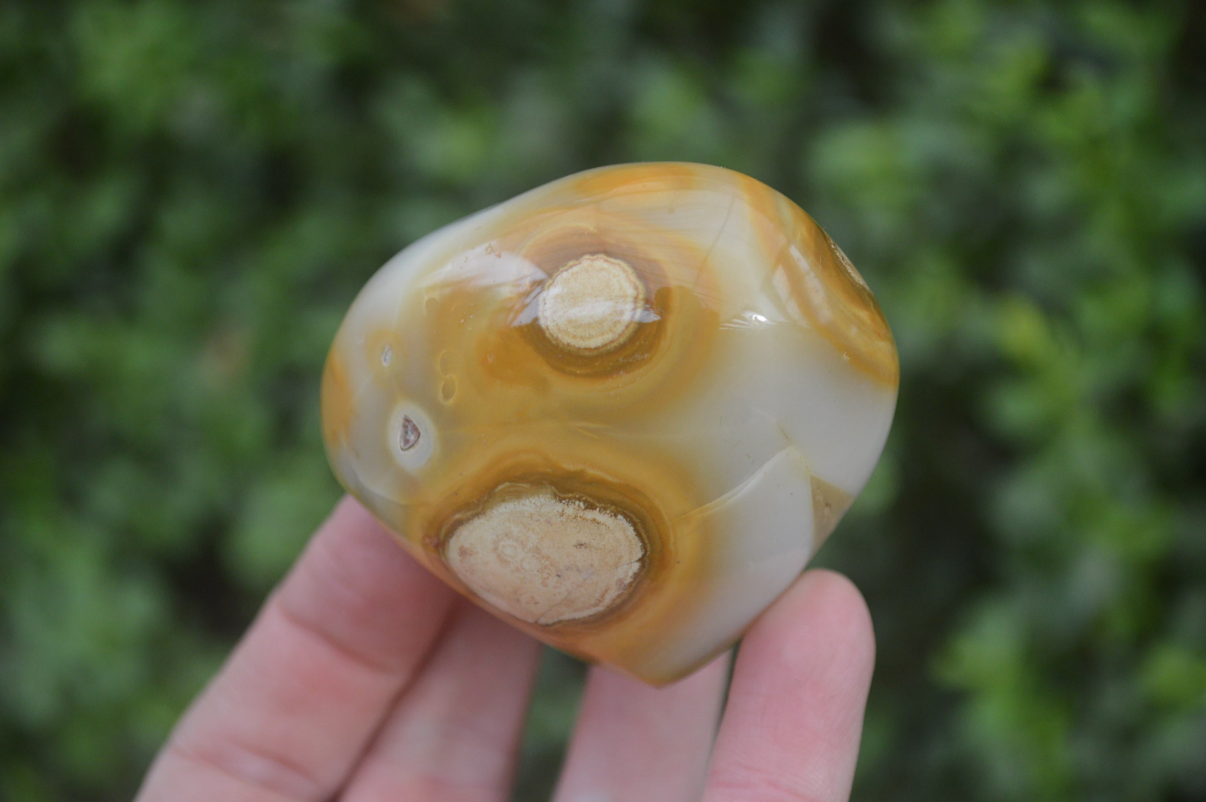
Camera-to-polished agate stone range? I need it in centimeters. Format: JSON
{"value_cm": 18}

width of the polished agate stone? I need it in centimeters. Format: JSON
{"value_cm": 7}

